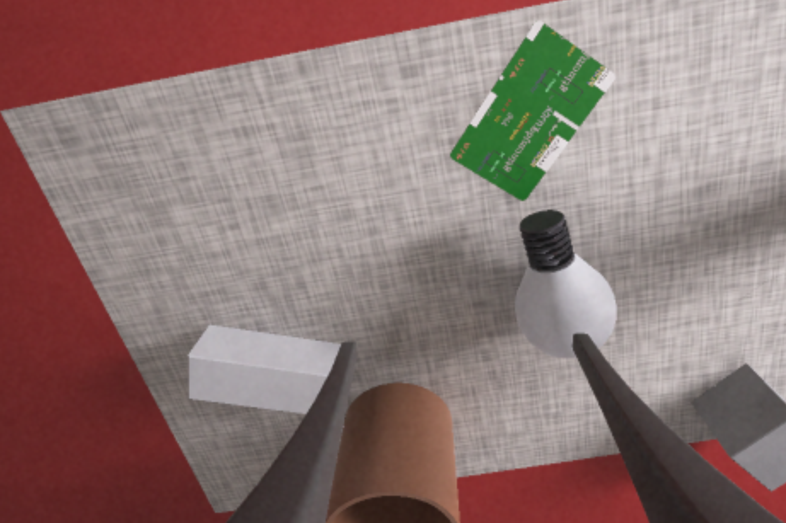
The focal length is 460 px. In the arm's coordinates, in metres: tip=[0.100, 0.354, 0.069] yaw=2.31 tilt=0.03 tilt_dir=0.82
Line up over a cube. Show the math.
Cube: pixel (761, 428)
Where the gripper would land: (446, 207)
Offset right in the image ≈ 0.196 m
Offset up in the image ≈ -0.142 m
Image right, in the arm's axes = (cos(yaw), sin(yaw)) = (cos(2.31), sin(2.31)) = (-0.674, 0.739)
Image up, in the arm's axes = (-sin(yaw), cos(yaw)) = (-0.739, -0.674)
Move = offset right · image right + offset up · image up = 0.196 · (-0.674, 0.739) + (-0.142) · (-0.739, -0.674) = (-0.027, 0.241) m
Target = tip + move = (0.100, 0.354) + (-0.027, 0.241) = (0.073, 0.595) m
Distance to move = √((-0.027)² + 0.241²) = 0.243 m
Lined up before the move (within 0.02 m)? 0.243 ≥ 0.02, so no
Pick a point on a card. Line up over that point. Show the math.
Card: pixel (532, 111)
Where the gripper would land: (446, 207)
Offset right in the image ≈ 0.049 m
Offset up in the image ≈ 0.055 m
Image right, in the arm's axes = (cos(yaw), sin(yaw)) = (cos(2.31), sin(2.31)) = (-0.674, 0.739)
Image up, in the arm's axes = (-sin(yaw), cos(yaw)) = (-0.739, -0.674)
Move = offset right · image right + offset up · image up = 0.049 · (-0.674, 0.739) + 0.055 · (-0.739, -0.674) = (-0.074, -0.001) m
Target = tip + move = (0.100, 0.354) + (-0.074, -0.001) = (0.026, 0.353) m
Distance to move = √((-0.074)² + (-0.001)²) = 0.074 m
Lined up before the move (within 0.02 m)? 0.074 ≥ 0.02, so no
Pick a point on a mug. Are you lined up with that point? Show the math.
Mug: pixel (394, 460)
Where the gripper would land: (446, 207)
Offset right in the image ≈ -0.036 m
Offset up in the image ≈ -0.133 m
Image right, in the arm's axes = (cos(yaw), sin(yaw)) = (cos(2.31), sin(2.31)) = (-0.674, 0.739)
Image up, in the arm's axes = (-sin(yaw), cos(yaw)) = (-0.739, -0.674)
Move = offset right · image right + offset up · image up = -0.036 · (-0.674, 0.739) + (-0.133) · (-0.739, -0.674) = (0.123, 0.063) m
Target = tip + move = (0.100, 0.354) + (0.123, 0.063) = (0.223, 0.417) m
Distance to move = √(0.123² + 0.063²) = 0.138 m
Lined up (within 0.02 m)? 0.138 ≥ 0.02, so no
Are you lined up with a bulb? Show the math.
Bulb: pixel (560, 290)
Where the gripper would land: (446, 207)
Offset right in the image ≈ 0.058 m
Offset up in the image ≈ -0.031 m
Image right, in the arm's axes = (cos(yaw), sin(yaw)) = (cos(2.31), sin(2.31)) = (-0.674, 0.739)
Image up, in the arm's axes = (-sin(yaw), cos(yaw)) = (-0.739, -0.674)
Move = offset right · image right + offset up · image up = 0.058 · (-0.674, 0.739) + (-0.031) · (-0.739, -0.674) = (-0.016, 0.064) m
Target = tip + move = (0.100, 0.354) + (-0.016, 0.064) = (0.084, 0.418) m
Distance to move = √((-0.016)² + 0.064²) = 0.066 m
Lined up (within 0.02 m)? 0.066 ≥ 0.02, so no
